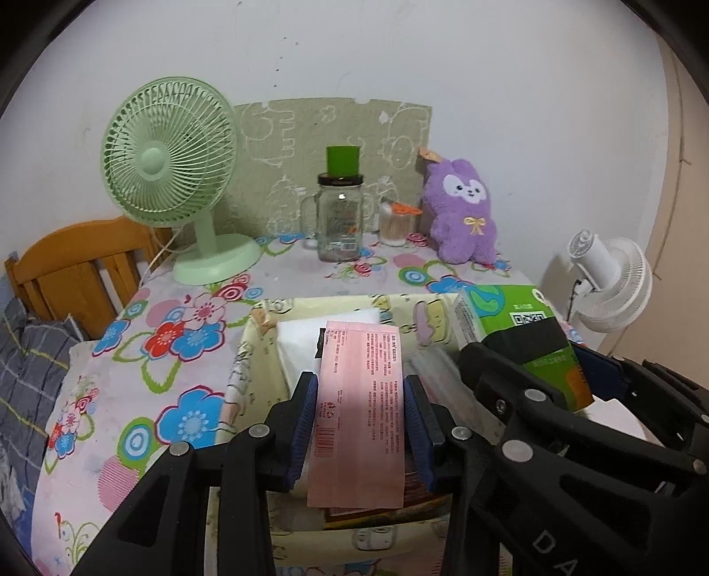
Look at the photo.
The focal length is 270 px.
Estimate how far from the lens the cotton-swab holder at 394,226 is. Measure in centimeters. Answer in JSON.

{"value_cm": 47.6}

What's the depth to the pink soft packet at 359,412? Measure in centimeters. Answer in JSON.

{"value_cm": 11.0}

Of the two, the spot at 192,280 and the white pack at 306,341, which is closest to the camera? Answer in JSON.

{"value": "white pack at 306,341"}

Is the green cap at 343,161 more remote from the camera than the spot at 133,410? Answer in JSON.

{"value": true}

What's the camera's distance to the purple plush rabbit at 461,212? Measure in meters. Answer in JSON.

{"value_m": 0.428}

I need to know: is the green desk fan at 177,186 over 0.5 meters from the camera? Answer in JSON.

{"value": false}

